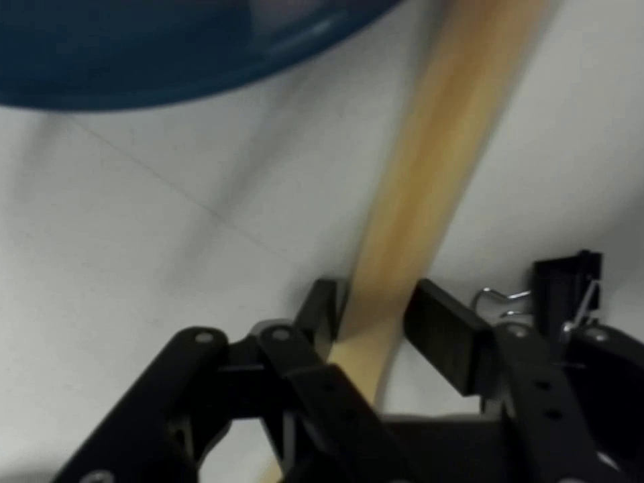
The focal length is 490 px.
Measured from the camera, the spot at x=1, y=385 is 17 cm away.
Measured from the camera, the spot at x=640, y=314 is 18 cm away.
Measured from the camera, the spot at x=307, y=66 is 14 cm away.
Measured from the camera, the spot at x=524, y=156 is 16 cm away.
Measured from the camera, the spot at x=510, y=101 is 15 cm away.
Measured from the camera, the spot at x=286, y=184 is 16 cm away.
